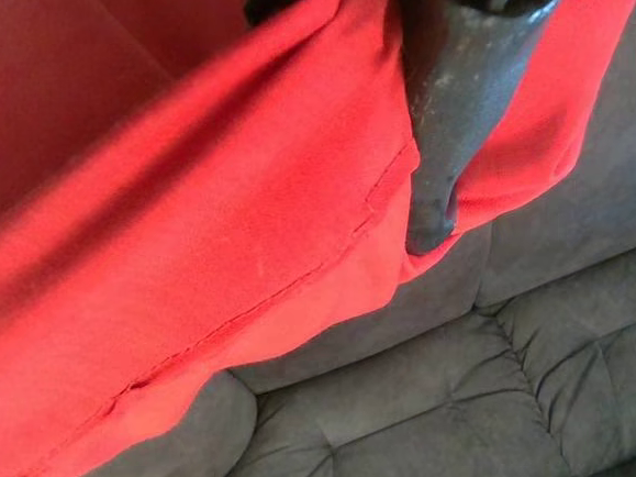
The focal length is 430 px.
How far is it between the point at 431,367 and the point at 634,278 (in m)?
0.425

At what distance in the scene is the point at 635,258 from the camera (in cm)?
82.6

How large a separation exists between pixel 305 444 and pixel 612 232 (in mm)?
660

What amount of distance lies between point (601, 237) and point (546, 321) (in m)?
0.186

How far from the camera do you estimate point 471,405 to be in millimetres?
786

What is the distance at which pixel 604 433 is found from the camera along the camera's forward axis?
75.1 centimetres

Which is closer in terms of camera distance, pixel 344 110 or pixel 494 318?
pixel 344 110

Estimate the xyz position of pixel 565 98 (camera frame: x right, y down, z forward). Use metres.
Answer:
(0.047, -0.027, 0.081)

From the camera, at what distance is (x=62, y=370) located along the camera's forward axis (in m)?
0.062

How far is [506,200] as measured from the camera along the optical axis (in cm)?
9.3

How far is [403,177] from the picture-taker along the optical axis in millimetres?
63

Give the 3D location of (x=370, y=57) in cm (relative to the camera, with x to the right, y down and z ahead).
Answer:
(0.7, -2.3, 5.5)

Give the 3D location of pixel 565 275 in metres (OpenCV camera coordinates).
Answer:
(0.478, 0.072, 0.828)

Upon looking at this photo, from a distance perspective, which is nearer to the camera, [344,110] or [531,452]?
[344,110]

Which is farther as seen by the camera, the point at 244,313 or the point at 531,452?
the point at 531,452

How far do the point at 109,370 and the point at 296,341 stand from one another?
38 mm

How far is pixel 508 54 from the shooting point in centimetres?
5.5

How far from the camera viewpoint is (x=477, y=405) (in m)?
0.786

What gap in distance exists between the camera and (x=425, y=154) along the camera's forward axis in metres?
0.064

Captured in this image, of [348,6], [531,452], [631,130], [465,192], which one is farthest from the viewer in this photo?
[531,452]

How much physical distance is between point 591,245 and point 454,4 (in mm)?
850

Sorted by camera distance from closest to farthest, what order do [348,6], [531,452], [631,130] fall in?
[348,6], [631,130], [531,452]

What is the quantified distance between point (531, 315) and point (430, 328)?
20.1cm
